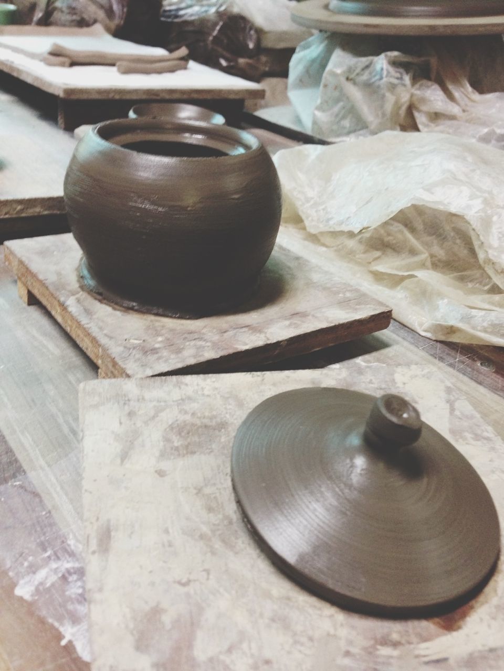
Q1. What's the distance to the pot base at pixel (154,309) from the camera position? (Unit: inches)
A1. 28.6

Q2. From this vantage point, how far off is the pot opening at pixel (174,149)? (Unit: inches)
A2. 30.9

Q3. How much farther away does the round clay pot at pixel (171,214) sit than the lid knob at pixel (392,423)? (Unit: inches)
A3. 5.8

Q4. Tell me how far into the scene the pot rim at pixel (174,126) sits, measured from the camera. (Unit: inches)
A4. 30.5

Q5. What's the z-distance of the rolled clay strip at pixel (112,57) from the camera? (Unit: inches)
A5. 49.8

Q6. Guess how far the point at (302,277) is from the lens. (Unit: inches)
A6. 31.7

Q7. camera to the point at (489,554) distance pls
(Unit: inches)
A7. 21.5

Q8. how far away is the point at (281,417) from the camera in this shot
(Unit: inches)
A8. 23.5

